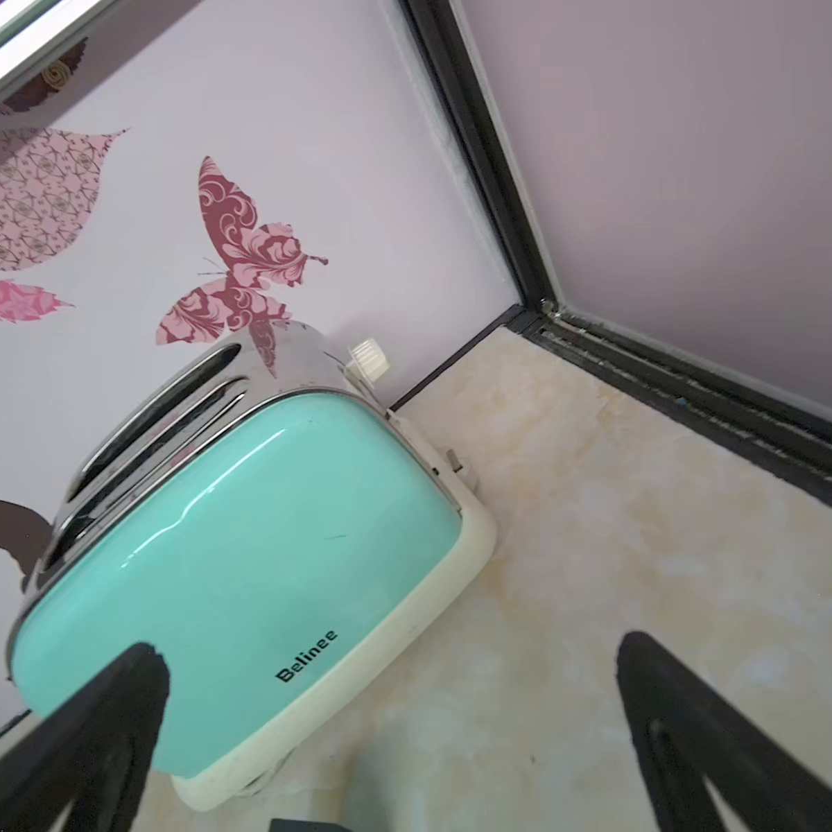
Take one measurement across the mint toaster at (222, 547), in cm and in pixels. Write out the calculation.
True span ≈ 24.6 cm
Edges: (112, 433), (361, 691)
Span in pixels = √((361 − 112)² + (691 − 433)²) = 359 px
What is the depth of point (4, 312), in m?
0.42
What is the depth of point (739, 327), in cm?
34.6
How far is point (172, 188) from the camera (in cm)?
43.6
